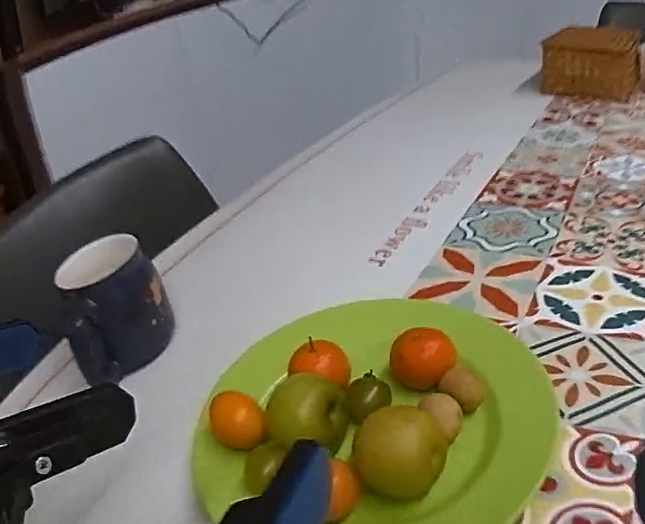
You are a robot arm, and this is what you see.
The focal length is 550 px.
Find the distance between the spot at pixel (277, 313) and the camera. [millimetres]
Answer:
Around 457 mm
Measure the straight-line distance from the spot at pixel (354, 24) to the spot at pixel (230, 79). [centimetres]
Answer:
Around 57.2 cm
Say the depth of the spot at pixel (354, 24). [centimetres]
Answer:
Around 165.2 cm
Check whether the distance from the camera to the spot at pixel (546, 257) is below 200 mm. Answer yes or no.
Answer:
No
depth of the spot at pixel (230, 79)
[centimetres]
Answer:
Around 129.0 cm
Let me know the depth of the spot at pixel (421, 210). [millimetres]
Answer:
Around 563 mm
